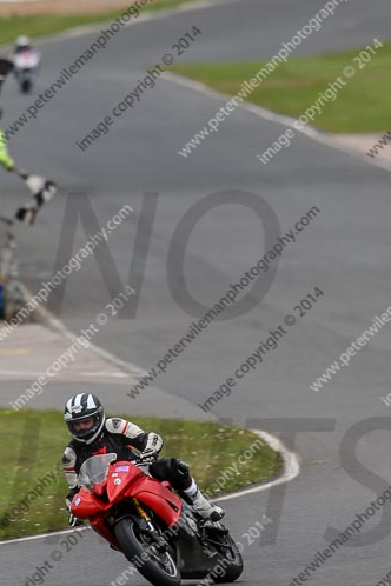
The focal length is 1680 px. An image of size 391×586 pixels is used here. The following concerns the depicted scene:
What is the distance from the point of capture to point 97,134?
1568 inches

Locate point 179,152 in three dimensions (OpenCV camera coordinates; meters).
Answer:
(-0.35, -3.11, 37.06)

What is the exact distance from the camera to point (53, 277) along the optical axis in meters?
27.0

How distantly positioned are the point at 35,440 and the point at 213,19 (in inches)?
1835

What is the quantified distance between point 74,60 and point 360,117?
15.8m

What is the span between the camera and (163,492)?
453 inches

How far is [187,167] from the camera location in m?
35.4

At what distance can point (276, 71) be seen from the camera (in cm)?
4825

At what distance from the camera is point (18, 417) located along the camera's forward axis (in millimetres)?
17802

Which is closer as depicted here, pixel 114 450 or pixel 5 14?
pixel 114 450

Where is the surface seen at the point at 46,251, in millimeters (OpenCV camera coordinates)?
(-2566, -720, 28898)

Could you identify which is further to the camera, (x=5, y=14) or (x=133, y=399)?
(x=5, y=14)

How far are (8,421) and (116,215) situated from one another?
529 inches

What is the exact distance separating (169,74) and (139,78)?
0.86 m

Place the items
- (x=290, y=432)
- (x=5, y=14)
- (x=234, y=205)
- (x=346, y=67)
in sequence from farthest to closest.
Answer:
1. (x=5, y=14)
2. (x=346, y=67)
3. (x=234, y=205)
4. (x=290, y=432)

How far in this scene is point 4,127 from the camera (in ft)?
138

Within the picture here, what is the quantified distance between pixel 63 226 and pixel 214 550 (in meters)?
19.4

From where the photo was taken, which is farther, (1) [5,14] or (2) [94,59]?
(1) [5,14]

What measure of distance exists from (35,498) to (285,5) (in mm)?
51259

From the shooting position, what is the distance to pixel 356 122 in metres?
39.8

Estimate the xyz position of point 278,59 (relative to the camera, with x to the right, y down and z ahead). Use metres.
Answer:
(2.52, -7.09, 50.97)

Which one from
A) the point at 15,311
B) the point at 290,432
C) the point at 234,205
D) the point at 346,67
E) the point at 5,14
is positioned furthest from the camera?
the point at 5,14

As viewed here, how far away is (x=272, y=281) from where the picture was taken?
994 inches
